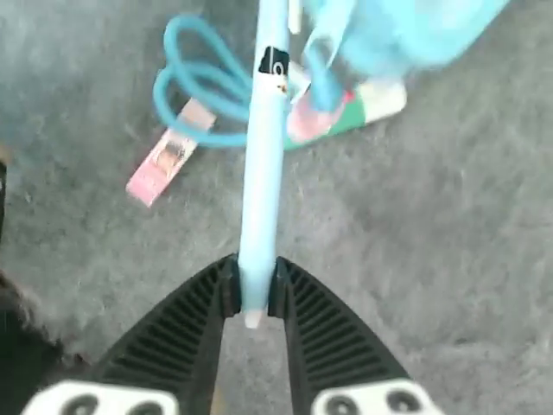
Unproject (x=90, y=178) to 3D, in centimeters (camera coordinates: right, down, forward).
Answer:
(-10.9, -1.6, 22.0)

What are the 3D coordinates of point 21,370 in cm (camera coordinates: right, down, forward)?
(-14.8, 9.1, 21.7)

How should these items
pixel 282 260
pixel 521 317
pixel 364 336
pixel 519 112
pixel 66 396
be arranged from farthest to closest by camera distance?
pixel 521 317, pixel 519 112, pixel 282 260, pixel 364 336, pixel 66 396

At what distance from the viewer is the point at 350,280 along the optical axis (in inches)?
9.66

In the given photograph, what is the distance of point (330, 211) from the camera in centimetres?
23.2

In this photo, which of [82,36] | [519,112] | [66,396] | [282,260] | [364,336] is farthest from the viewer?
[519,112]

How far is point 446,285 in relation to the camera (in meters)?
0.250

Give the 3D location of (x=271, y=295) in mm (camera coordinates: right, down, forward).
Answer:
(-4, 29, 128)

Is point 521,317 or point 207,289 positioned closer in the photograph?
point 207,289

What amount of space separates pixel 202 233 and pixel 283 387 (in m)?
0.121

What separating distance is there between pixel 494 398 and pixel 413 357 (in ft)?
0.238

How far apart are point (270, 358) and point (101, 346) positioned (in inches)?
4.24

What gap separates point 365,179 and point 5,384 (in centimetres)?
22.6

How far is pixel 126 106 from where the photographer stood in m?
0.209

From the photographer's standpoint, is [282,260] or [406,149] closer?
[282,260]

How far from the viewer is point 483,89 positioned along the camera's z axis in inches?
8.54

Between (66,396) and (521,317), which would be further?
(521,317)

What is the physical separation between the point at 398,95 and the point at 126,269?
18.4cm

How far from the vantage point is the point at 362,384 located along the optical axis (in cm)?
8.0

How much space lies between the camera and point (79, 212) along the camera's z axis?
225 mm

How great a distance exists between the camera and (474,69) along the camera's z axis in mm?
213

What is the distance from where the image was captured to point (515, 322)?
0.261m

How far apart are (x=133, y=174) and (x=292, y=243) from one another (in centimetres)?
10.0
